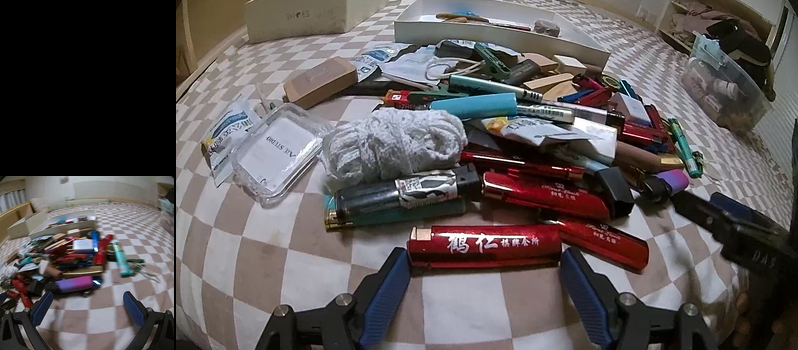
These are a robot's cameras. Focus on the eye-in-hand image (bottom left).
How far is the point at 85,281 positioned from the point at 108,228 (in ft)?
0.889

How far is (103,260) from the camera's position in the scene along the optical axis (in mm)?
158

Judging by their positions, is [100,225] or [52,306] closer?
[52,306]

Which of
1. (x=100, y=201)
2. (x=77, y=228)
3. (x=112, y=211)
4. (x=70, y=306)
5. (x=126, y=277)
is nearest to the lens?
(x=70, y=306)

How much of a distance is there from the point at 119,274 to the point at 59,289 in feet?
0.363

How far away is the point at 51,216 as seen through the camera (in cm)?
72.9

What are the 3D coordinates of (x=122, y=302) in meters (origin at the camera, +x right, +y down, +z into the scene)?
(0.054, 0.061, 0.107)

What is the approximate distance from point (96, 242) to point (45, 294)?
0.164m

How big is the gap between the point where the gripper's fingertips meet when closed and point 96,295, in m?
0.014

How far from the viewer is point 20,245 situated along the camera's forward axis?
35.8cm

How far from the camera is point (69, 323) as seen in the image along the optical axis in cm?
9.4

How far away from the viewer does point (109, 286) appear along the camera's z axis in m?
0.136

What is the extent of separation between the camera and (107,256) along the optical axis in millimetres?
181

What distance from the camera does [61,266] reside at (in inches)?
6.38

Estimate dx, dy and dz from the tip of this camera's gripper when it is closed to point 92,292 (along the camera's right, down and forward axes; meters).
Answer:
(0.005, 0.005, 0.006)

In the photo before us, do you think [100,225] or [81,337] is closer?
[81,337]

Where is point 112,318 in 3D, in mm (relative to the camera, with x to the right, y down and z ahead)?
(35, 77, 92)

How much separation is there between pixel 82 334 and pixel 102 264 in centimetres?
12.3

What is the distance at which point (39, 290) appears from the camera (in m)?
0.134

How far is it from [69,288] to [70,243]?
0.126m

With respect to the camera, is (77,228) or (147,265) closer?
(147,265)

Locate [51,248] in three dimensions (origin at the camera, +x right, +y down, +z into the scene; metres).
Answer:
(-0.111, -0.045, 0.237)

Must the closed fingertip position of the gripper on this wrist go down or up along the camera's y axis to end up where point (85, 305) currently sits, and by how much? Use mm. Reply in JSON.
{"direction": "down", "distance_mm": 20}

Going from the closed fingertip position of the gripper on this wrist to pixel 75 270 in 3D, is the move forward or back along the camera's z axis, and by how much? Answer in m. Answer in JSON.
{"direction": "forward", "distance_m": 0.025}

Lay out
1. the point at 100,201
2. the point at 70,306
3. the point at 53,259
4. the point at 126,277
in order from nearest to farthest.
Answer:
1. the point at 70,306
2. the point at 126,277
3. the point at 53,259
4. the point at 100,201

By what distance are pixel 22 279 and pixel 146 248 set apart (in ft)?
1.116

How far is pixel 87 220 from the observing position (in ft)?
1.216
